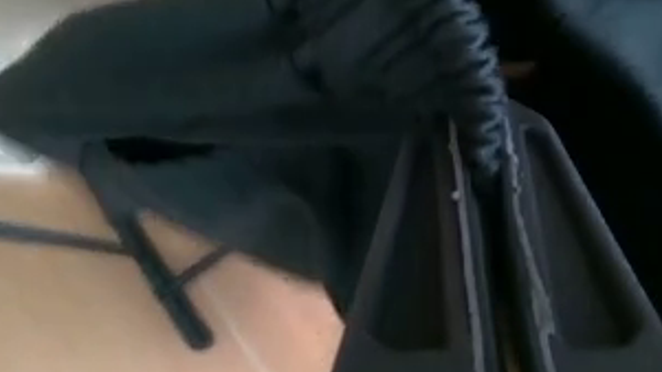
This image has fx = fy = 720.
Query: what is distance of the point at column 104, row 340 to the camera
(Unit: m)
Result: 1.34 m
Query: Measure the straight-line distance from the point at column 117, row 370 to the point at column 247, row 359. (Unit: m)
Result: 0.23 m
Query: How far is the point at column 232, row 298 from the point at column 53, row 194, in m?
Result: 0.39 m
